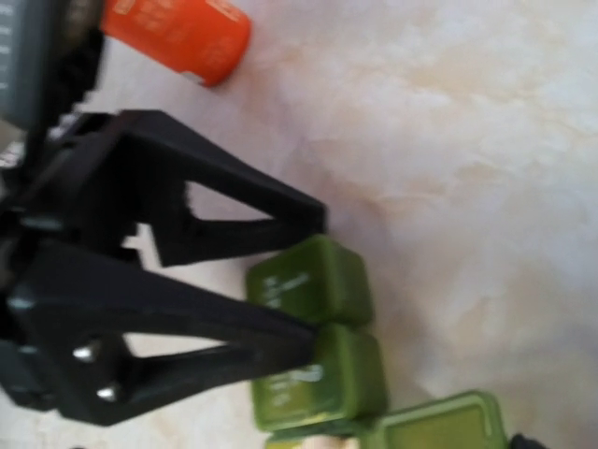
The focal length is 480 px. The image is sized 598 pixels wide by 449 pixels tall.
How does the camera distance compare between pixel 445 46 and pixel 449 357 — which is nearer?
pixel 449 357

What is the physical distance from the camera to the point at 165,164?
169 mm

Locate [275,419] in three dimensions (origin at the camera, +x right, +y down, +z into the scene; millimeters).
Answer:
(-6, 60, 141)

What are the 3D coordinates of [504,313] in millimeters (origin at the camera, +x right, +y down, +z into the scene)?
(59, 25, 127)

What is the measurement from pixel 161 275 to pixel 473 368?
0.298 feet

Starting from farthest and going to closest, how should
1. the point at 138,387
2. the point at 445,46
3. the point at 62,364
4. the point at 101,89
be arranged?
1. the point at 101,89
2. the point at 445,46
3. the point at 138,387
4. the point at 62,364

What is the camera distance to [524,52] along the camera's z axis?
5.67 inches

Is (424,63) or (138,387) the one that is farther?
(424,63)

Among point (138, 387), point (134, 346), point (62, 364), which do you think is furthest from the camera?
point (134, 346)

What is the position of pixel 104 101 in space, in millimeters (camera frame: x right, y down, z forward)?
(-185, -120, 436)

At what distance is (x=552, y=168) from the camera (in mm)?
128

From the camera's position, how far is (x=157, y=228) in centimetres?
19.0

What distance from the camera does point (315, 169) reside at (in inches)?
7.81

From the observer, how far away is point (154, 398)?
139 mm

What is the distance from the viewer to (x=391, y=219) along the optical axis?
16.4 centimetres

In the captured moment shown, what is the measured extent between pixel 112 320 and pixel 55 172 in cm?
5.9

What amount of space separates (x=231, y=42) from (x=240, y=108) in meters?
0.042

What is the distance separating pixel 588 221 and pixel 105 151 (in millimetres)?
149

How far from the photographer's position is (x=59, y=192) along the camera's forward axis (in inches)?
5.28

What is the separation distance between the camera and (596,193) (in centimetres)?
11.7

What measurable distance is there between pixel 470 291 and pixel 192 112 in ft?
0.709

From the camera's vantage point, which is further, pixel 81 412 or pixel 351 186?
pixel 351 186
